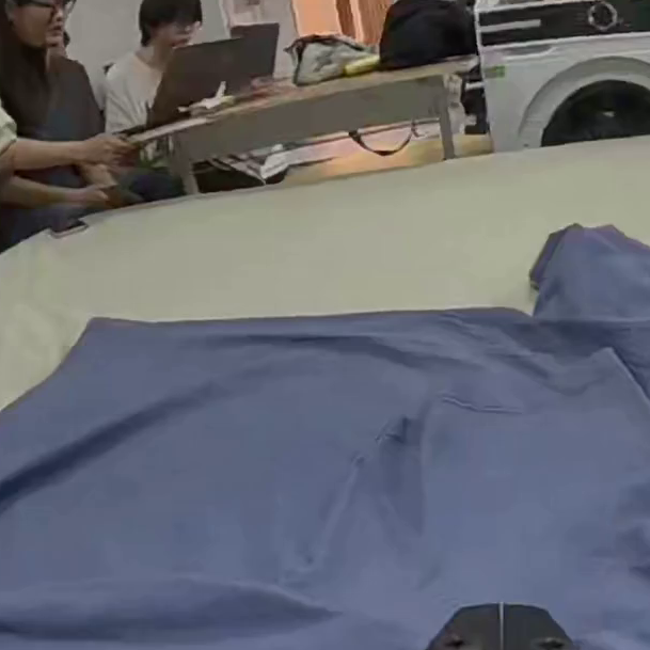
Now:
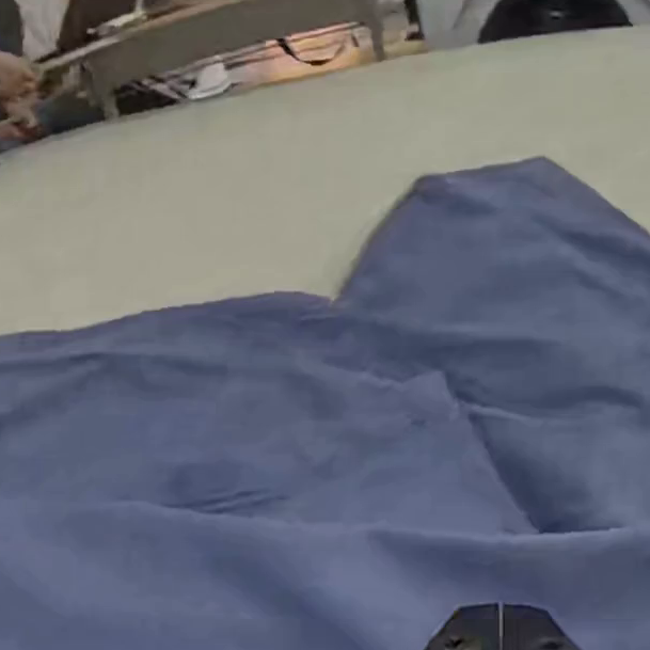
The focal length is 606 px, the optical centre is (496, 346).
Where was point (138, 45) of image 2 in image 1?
[223, 126]
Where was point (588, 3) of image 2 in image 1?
[639, 105]
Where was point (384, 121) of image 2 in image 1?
[477, 218]
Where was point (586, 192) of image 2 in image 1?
out of view
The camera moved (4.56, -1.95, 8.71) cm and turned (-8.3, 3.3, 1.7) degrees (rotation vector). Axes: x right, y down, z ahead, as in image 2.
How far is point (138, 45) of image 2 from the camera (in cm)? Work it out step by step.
Match in image 1: (223, 126)
Lens distortion: too large to triangulate
Depth by eye ≈ 108.0 cm
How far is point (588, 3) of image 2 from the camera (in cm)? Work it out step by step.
Match in image 1: (639, 105)
Lens distortion: too large to triangulate
Depth by eye ≈ 116.8 cm
